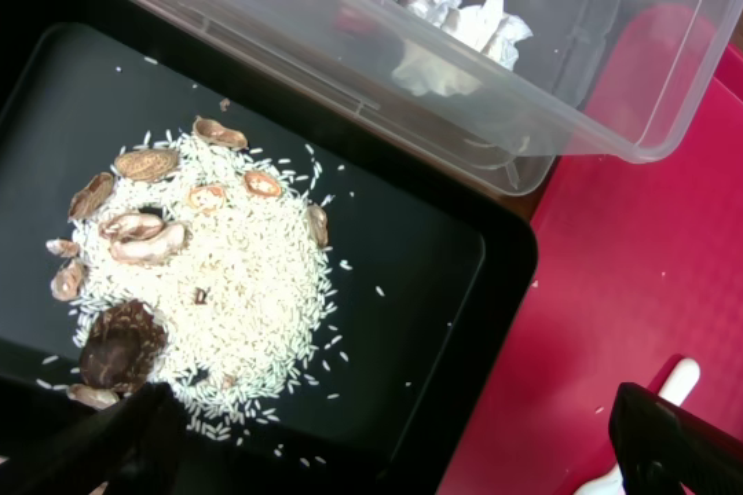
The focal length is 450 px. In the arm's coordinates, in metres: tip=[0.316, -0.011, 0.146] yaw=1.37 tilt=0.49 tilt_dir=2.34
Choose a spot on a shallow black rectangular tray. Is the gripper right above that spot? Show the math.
Shallow black rectangular tray: pixel (429, 241)
Where the gripper would land: (314, 294)
Offset right in the image ≈ 0.067 m
Offset up in the image ≈ 0.029 m
Image right, in the arm's axes = (cos(yaw), sin(yaw)) = (cos(1.37), sin(1.37)) = (0.199, 0.980)
Image up, in the arm's axes = (-sin(yaw), cos(yaw)) = (-0.980, 0.199)
Move = offset right × image right + offset up × image up = 0.067 × (0.199, 0.980) + 0.029 × (-0.980, 0.199) = (-0.015, 0.071) m
Goal = tip + move = (0.316, -0.011) + (-0.015, 0.071) = (0.301, 0.060) m
Length of the move = √((-0.015)² + 0.071²) = 0.073 m
Lined up (within 0.02 m)? 0.073 ≥ 0.02, so no
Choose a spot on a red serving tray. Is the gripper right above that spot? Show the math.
Red serving tray: pixel (690, 239)
Where the gripper would land: (314, 294)
Offset right in the image ≈ 0.267 m
Offset up in the image ≈ 0.029 m
Image right, in the arm's axes = (cos(yaw), sin(yaw)) = (cos(1.37), sin(1.37)) = (0.199, 0.980)
Image up, in the arm's axes = (-sin(yaw), cos(yaw)) = (-0.980, 0.199)
Move = offset right × image right + offset up × image up = 0.267 × (0.199, 0.980) + 0.029 × (-0.980, 0.199) = (0.025, 0.267) m
Goal = tip + move = (0.316, -0.011) + (0.025, 0.267) = (0.341, 0.256) m
Length of the move = √(0.025² + 0.267²) = 0.268 m
Lined up (within 0.02 m)? 0.268 ≥ 0.02, so no
